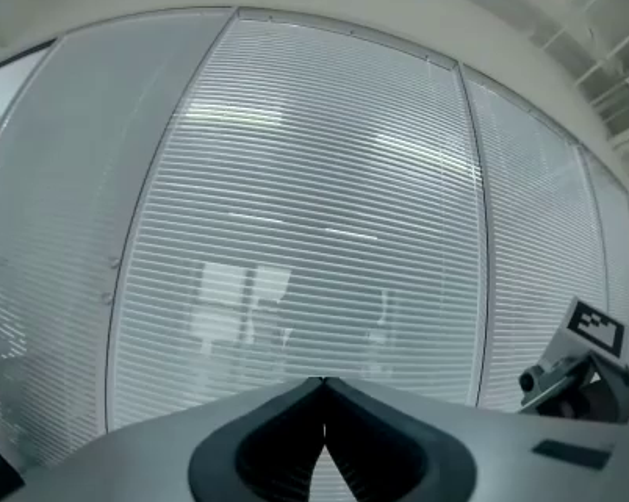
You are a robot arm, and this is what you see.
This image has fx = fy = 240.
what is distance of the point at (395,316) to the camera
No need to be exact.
62cm
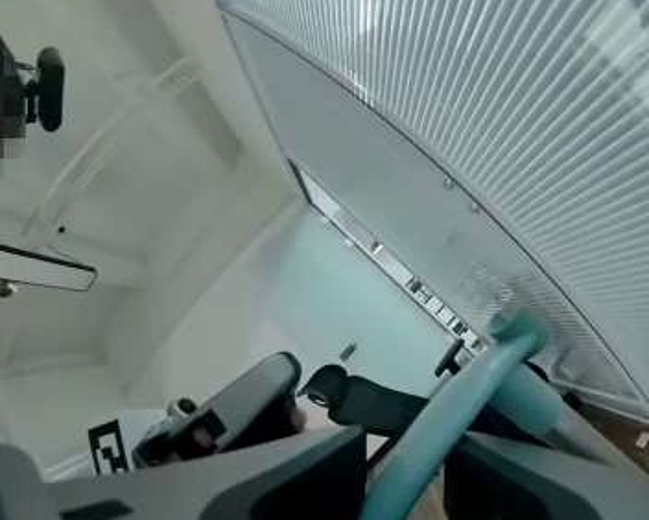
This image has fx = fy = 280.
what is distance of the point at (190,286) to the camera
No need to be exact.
303cm
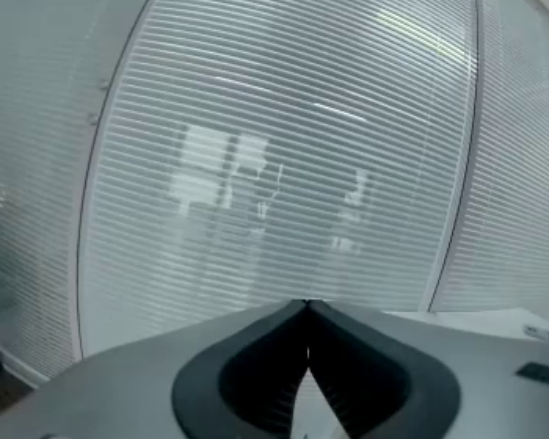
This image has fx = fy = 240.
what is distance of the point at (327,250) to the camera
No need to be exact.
64cm
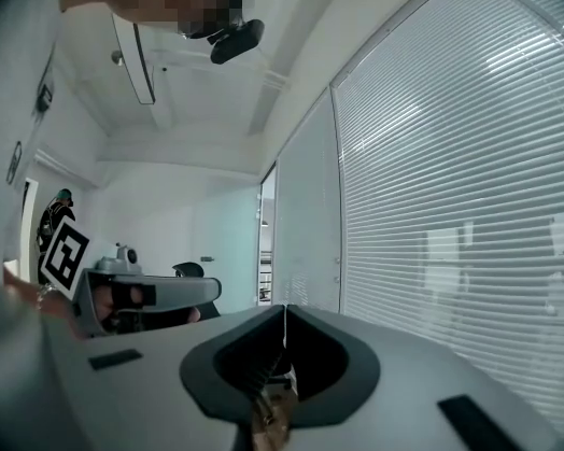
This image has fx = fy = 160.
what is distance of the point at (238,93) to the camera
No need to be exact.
205cm
